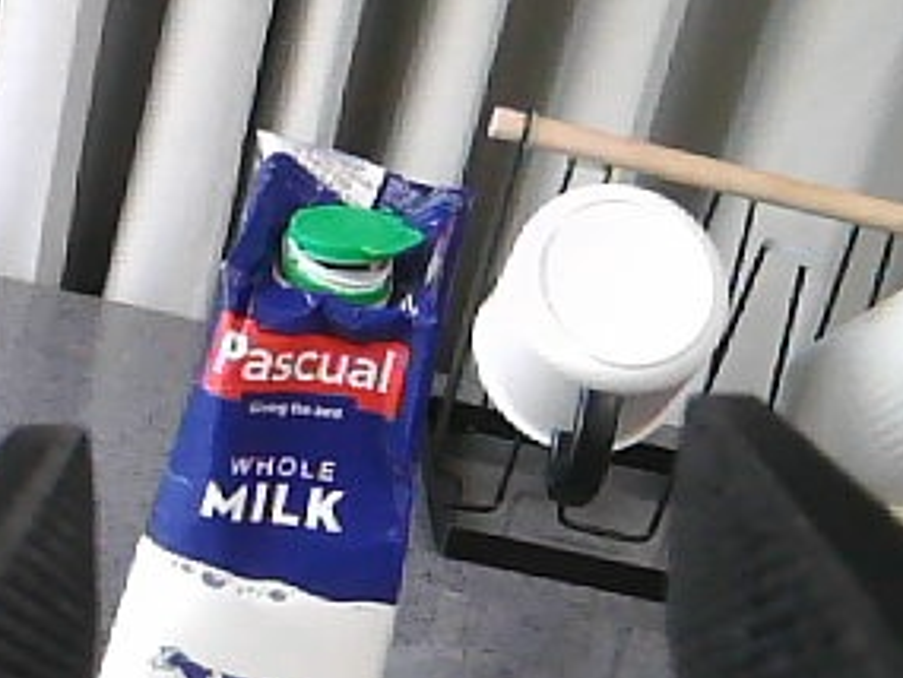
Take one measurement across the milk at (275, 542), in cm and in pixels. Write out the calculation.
Physical span ≈ 6.6 cm
Endpoints: (152, 509), (403, 577)
Apparent span = √((403 − 152)² + (577 − 509)²) = 260 px
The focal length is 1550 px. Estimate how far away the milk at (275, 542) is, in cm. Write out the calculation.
Depth = focal length × physical span / apparent span = 1550 × 6.6 / 260 = 39.3 cm
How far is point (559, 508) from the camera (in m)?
0.676
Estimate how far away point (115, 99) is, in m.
0.822
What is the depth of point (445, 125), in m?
0.820
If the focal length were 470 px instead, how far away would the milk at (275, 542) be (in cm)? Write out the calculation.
Depth = focal length × physical span / apparent span = 470 × 6.6 / 260 = 11.9 cm
